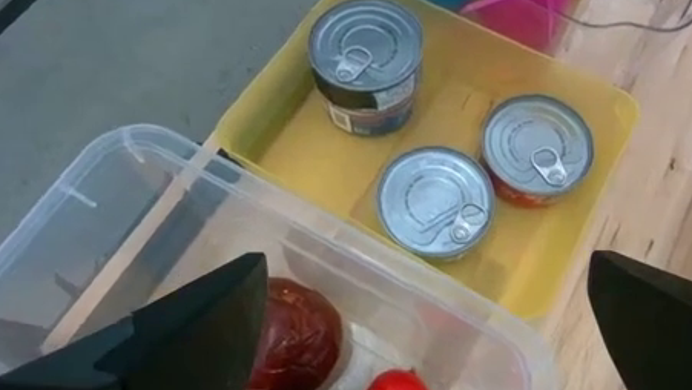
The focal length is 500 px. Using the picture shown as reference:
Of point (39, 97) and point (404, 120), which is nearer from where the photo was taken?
point (404, 120)

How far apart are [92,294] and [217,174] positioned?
0.191 meters

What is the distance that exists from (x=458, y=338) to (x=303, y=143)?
231 millimetres

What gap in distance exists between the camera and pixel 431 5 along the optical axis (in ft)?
1.229

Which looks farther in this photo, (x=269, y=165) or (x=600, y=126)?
(x=269, y=165)

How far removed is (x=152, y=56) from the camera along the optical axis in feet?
5.179

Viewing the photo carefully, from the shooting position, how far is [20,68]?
160.8cm

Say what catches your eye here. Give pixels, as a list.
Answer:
- clear bin (49,260)

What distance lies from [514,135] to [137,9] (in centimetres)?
161.1

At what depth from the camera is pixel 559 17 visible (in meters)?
0.363

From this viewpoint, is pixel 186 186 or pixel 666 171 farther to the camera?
pixel 666 171

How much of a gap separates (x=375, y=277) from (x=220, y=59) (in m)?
1.440

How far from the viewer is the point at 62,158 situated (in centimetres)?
146.9

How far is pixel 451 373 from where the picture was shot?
317 mm

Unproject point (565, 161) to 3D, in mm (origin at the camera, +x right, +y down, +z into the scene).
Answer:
(167, -25, 363)

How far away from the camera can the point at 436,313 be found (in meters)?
0.230

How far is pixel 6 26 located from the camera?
1679 mm

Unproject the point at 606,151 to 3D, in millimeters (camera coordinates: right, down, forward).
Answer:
(200, -33, 362)
